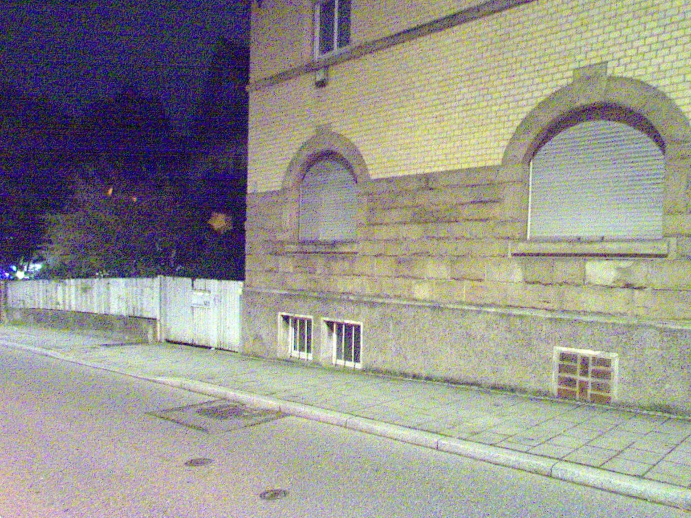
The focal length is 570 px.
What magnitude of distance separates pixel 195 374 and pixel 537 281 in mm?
5583

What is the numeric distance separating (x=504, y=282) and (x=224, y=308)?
6.68 m

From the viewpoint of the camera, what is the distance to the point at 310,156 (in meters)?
9.95

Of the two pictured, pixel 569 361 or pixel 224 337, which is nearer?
pixel 569 361

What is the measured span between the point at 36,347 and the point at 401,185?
33.3 feet

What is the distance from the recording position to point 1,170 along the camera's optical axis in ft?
95.6

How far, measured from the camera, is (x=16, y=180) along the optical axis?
30074 mm

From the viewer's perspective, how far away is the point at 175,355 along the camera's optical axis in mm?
11655

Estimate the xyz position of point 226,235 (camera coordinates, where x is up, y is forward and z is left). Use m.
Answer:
(1.10, 28.09, 5.60)

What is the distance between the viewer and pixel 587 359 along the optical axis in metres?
6.09

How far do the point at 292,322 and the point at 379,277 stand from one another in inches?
96.4

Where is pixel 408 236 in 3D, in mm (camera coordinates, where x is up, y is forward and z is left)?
(311, 8150, -914)

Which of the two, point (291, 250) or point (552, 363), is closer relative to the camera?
point (552, 363)

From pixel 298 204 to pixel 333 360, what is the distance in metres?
2.79

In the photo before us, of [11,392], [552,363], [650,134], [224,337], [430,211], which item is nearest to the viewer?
[650,134]

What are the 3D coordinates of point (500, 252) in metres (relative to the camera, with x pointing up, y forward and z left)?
(0.08, 6.99, -1.96)

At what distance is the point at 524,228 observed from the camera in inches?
270

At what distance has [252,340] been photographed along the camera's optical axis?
10955 mm

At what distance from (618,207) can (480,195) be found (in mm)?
1743

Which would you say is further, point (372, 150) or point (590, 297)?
point (372, 150)

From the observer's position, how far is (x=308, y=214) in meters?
10.2

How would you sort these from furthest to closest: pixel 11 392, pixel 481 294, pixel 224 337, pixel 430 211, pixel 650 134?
pixel 224 337
pixel 11 392
pixel 430 211
pixel 481 294
pixel 650 134

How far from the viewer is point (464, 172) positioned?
24.4ft
